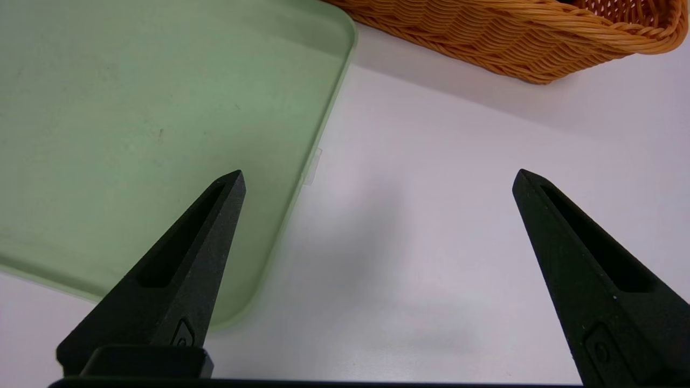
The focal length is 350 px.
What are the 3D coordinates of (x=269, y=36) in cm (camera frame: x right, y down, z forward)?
(-6.4, -13.2, 28.8)

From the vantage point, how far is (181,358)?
5.6cm

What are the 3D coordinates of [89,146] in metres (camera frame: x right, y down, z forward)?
(-0.175, -0.034, 0.234)

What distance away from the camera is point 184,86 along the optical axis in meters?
0.26

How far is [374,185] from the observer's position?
0.831 ft

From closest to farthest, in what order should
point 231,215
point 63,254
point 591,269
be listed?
point 591,269 → point 231,215 → point 63,254

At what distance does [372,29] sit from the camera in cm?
30.8

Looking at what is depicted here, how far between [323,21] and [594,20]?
0.20 meters

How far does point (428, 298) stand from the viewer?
0.750ft

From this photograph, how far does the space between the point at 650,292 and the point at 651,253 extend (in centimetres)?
25.6

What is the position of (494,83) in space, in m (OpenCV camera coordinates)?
(0.129, -0.099, 0.305)

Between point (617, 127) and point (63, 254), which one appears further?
point (617, 127)

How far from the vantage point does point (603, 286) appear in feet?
0.24

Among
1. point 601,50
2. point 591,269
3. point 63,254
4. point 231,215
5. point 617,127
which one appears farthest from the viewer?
point 617,127

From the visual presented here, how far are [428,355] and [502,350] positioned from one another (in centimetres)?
4.9

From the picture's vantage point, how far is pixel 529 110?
11.76 inches

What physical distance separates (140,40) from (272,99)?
0.11 meters

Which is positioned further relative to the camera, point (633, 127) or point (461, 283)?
point (633, 127)

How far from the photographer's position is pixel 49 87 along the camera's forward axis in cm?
24.6

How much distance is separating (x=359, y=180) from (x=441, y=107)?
3.85 inches

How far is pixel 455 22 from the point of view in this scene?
0.27 m

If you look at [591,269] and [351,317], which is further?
[351,317]

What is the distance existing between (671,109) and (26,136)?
1.723ft
